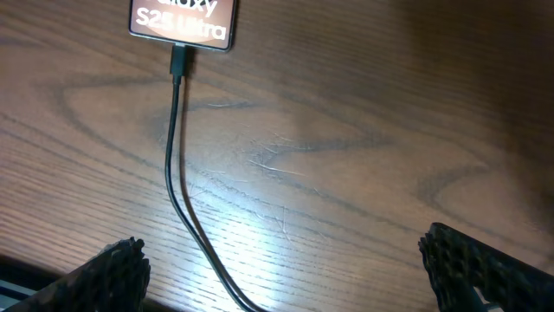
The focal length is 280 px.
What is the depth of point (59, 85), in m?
0.24
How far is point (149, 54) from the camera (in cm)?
23.6
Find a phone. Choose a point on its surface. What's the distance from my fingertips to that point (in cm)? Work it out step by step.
Where the fingertips would meet: at (273, 258), depth: about 9.5 cm
Phone: at (193, 22), depth: about 22.5 cm
Forward = object depth - fingertip depth = 22.5 - 9.5 = 13.0 cm
Right of the fingertips: about -6.5 cm
Down from the fingertips: about -14.1 cm
Total distance = sqrt(forward^2 + right^2 + down^2) = sqrt(13.0^2 + (-6.5)^2 + (-14.1)^2) = 20.2 cm
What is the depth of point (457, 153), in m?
0.23
